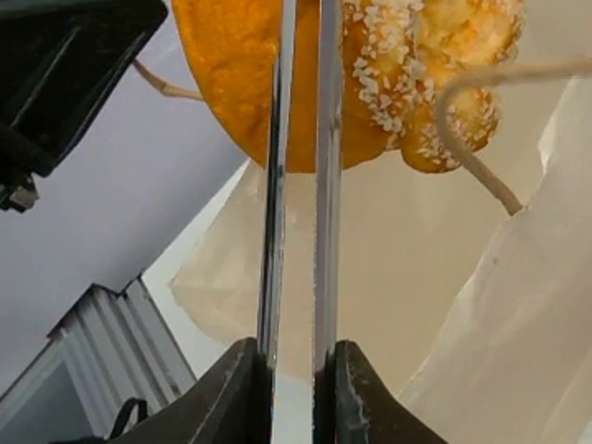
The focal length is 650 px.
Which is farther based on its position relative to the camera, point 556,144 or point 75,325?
point 75,325

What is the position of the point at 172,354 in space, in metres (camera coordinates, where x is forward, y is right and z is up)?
(0.722, -0.139, -0.149)

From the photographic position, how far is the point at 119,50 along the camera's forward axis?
10.94 inches

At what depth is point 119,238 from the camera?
0.81 meters

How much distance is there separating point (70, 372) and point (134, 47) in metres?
0.63

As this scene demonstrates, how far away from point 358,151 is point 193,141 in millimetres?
600

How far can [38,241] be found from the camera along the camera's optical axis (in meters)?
0.76

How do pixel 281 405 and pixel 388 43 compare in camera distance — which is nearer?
pixel 388 43

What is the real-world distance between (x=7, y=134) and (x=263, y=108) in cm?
10.6

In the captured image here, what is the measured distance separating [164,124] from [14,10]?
1.664 feet

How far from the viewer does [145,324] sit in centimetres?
76.8

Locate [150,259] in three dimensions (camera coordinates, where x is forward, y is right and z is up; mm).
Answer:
(853, -189, -51)

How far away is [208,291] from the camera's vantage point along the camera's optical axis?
0.29m

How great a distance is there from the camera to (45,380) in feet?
2.72

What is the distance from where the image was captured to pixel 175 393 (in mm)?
696

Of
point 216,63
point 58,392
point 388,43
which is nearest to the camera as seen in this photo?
point 388,43

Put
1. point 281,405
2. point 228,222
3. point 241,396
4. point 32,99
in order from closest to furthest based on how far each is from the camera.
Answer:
point 241,396
point 32,99
point 228,222
point 281,405

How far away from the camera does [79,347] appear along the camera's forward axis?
2.679 feet

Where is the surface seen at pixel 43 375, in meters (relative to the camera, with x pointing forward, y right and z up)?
(0.832, -0.327, -0.199)

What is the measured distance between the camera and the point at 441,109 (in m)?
0.21

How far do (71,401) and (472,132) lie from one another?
702 mm

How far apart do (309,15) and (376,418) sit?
0.432ft

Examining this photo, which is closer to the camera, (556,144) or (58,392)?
(556,144)
